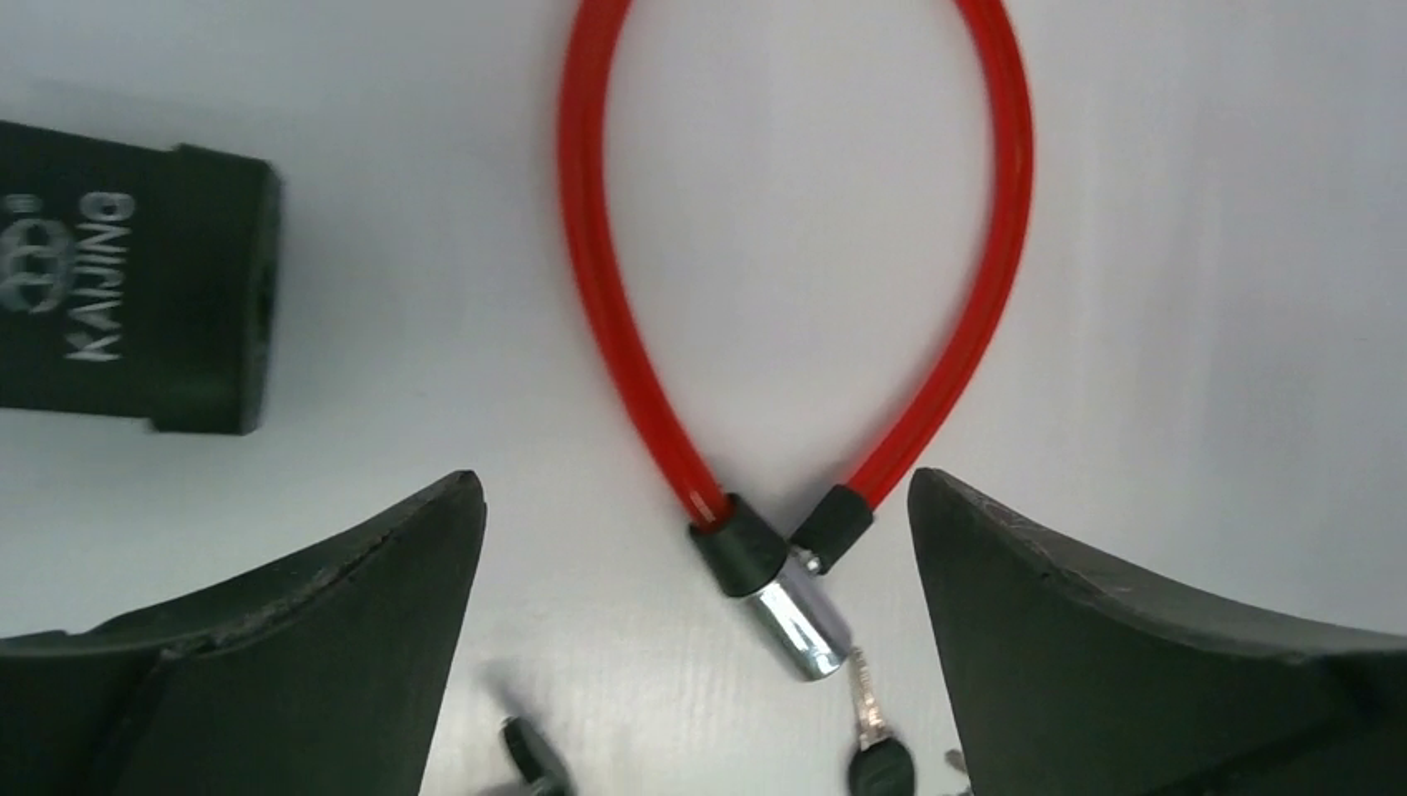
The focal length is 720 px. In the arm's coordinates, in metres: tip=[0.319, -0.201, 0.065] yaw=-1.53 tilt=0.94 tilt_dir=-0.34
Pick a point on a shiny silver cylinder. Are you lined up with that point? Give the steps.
Shiny silver cylinder: pixel (793, 612)
Going straight down, the gripper lands at: (608, 456)
Offset right in the image ≈ 0.048 m
Offset up in the image ≈ -0.046 m
Image right, in the arm's axes = (cos(yaw), sin(yaw)) = (cos(-1.53), sin(-1.53)) = (0.041, -0.999)
Image up, in the arm's axes = (-sin(yaw), cos(yaw)) = (0.999, 0.041)
Move = offset right * image right + offset up * image up = 0.048 * (0.041, -0.999) + (-0.046) * (0.999, 0.041) = (-0.044, -0.050) m
Target = tip + move = (0.319, -0.201) + (-0.044, -0.050) = (0.275, -0.251) m
Length of the move = sqrt((-0.044)^2 + (-0.050)^2) = 0.067 m
Lined up (within 0.02 m)? 0.067 >= 0.02, so no
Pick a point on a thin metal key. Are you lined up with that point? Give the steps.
Thin metal key: pixel (881, 763)
Going straight down, the gripper lands at: (608, 456)
Offset right in the image ≈ 0.096 m
Offset up in the image ≈ -0.111 m
Image right, in the arm's axes = (cos(yaw), sin(yaw)) = (cos(-1.53), sin(-1.53)) = (0.041, -0.999)
Image up, in the arm's axes = (-sin(yaw), cos(yaw)) = (0.999, 0.041)
Move = offset right * image right + offset up * image up = 0.096 * (0.041, -0.999) + (-0.111) * (0.999, 0.041) = (-0.107, -0.100) m
Target = tip + move = (0.319, -0.201) + (-0.107, -0.100) = (0.212, -0.301) m
Length of the move = sqrt((-0.107)^2 + (-0.100)^2) = 0.146 m
Lined up (within 0.02 m)? 0.146 >= 0.02, so no
